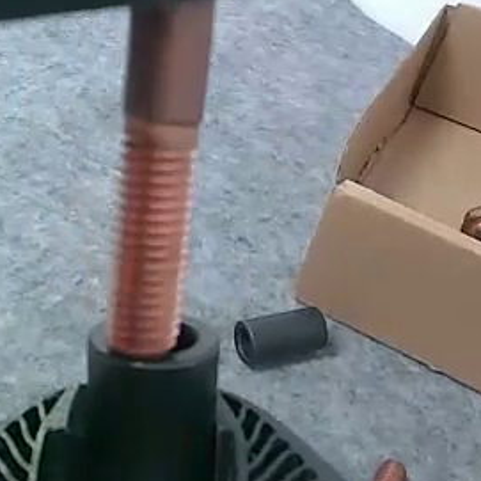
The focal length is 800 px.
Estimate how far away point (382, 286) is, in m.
0.324
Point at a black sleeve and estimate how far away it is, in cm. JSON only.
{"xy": [151, 462], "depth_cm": 11.1}
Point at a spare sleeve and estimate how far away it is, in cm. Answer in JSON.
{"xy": [281, 336], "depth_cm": 31.9}
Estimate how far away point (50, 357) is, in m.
0.310
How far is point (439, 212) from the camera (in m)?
0.406
